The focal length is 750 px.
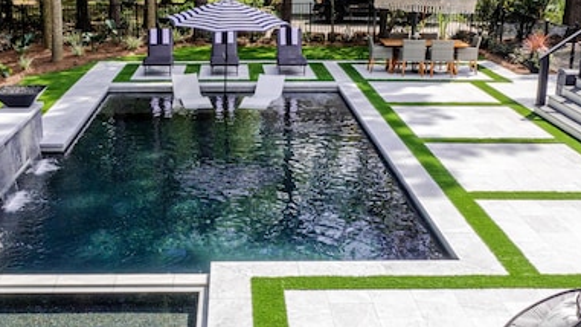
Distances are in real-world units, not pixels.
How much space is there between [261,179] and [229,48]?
8.83 meters

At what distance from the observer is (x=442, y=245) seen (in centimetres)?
1034

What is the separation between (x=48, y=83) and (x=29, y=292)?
12077 mm

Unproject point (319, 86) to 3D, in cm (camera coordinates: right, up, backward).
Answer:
(75, 202, -1992)

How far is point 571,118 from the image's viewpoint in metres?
16.3

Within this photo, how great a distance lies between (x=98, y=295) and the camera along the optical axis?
8.73 m

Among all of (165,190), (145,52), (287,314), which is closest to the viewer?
(287,314)

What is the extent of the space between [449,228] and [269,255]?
2596 mm

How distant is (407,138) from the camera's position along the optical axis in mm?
15102

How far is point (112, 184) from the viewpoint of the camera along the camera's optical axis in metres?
12.7

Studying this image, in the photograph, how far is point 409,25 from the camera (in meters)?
30.1

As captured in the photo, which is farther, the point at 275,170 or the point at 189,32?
the point at 189,32

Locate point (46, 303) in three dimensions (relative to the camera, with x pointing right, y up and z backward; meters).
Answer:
(-2.83, -1.62, -8.59)

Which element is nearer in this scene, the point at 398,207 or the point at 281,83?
the point at 398,207

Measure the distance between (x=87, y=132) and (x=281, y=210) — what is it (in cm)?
620

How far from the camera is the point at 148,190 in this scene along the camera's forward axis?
12.4 m

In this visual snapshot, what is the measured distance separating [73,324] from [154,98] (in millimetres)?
11504

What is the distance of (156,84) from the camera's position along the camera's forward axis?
64.4 ft

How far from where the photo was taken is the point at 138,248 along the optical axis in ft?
33.2

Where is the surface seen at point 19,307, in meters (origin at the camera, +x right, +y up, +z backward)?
(-3.13, -1.66, -8.51)

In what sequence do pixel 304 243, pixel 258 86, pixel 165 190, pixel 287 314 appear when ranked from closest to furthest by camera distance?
1. pixel 287 314
2. pixel 304 243
3. pixel 165 190
4. pixel 258 86

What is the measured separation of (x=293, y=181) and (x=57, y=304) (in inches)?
209

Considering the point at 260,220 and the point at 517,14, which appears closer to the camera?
the point at 260,220
